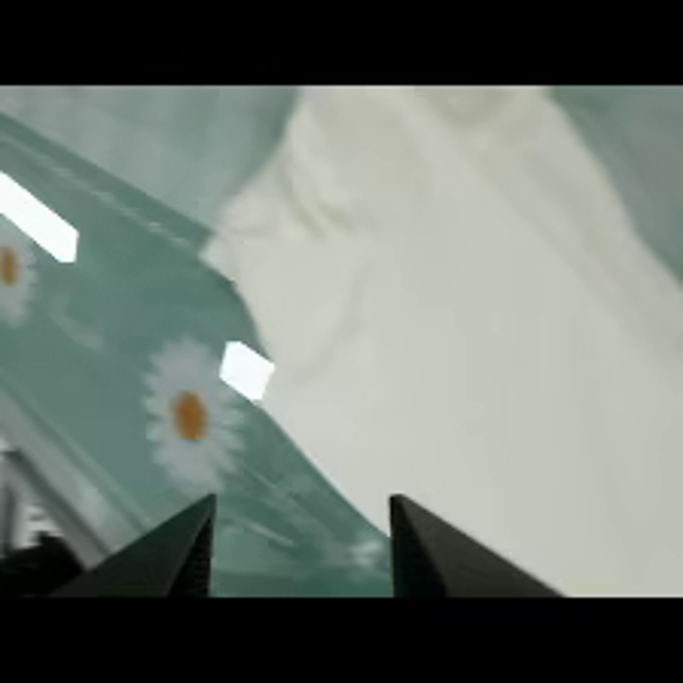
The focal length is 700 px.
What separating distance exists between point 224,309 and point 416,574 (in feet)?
0.988

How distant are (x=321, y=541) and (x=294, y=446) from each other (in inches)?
2.40

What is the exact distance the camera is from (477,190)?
0.966 ft

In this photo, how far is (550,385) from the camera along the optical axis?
0.294m

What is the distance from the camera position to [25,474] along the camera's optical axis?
2.174ft

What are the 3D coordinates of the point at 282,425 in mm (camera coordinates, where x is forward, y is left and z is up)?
(431, 9, -28)

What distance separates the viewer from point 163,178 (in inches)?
18.12

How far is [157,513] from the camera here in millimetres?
568

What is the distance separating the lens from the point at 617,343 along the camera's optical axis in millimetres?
269

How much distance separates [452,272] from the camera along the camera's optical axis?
1.029 feet

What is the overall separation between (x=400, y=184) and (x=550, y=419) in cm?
12.5

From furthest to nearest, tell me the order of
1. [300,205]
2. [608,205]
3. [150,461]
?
[150,461] → [300,205] → [608,205]

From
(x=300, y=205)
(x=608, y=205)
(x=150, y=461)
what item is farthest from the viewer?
(x=150, y=461)

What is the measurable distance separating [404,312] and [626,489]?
0.412 ft

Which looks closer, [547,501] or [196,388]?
[547,501]

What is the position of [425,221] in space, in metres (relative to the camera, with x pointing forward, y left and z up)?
(0.317, -0.058, 0.072)

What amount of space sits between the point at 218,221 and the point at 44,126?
22.2 centimetres

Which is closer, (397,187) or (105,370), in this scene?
(397,187)

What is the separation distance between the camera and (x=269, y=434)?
0.442 m

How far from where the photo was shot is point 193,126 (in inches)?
16.73

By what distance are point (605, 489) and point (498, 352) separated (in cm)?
7.2

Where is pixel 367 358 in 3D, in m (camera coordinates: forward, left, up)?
(0.366, -0.037, 0.011)

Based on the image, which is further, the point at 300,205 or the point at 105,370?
the point at 105,370
